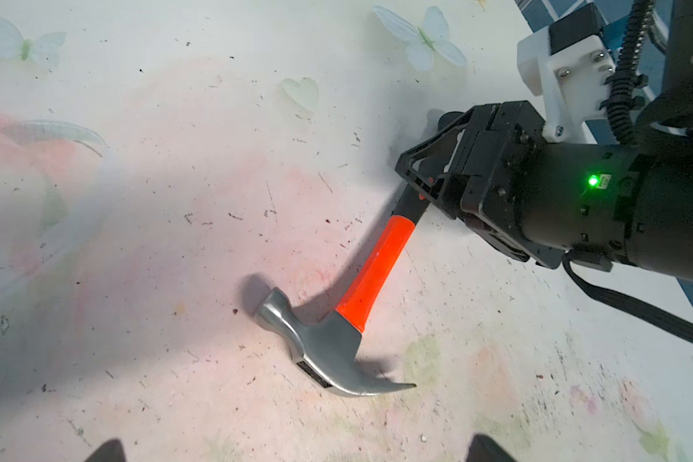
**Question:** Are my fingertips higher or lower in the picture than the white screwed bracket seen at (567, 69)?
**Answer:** Lower

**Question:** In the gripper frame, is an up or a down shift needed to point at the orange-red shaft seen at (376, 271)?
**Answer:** Down

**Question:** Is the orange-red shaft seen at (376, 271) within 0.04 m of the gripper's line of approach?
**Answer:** No

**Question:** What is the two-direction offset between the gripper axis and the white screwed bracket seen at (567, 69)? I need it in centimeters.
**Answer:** Right 16.2 cm and up 5.8 cm

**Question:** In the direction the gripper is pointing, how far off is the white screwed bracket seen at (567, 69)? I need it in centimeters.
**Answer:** ~18.3 cm

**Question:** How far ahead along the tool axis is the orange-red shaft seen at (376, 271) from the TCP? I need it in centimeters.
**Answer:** ~16.2 cm

